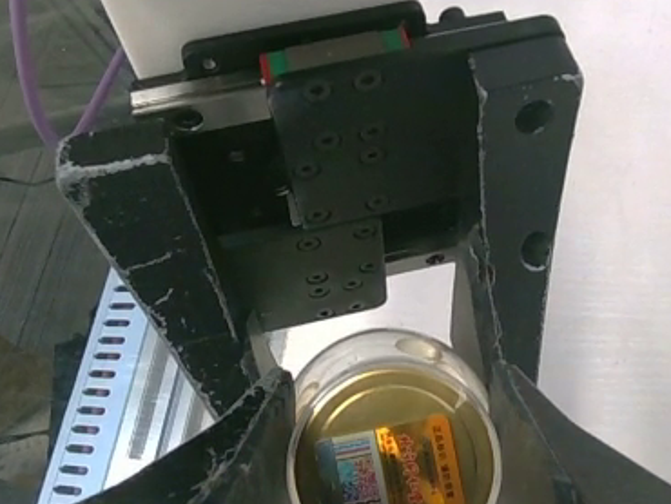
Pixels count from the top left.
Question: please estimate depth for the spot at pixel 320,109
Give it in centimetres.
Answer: ~14.6 centimetres

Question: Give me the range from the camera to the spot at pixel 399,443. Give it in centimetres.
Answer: ~12.7 centimetres

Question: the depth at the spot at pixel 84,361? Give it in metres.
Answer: ~0.426 metres

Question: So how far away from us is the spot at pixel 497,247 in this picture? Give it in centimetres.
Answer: ~15.5 centimetres

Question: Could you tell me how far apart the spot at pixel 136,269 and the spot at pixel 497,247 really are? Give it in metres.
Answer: ~0.077 metres

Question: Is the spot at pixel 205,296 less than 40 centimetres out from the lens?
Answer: yes

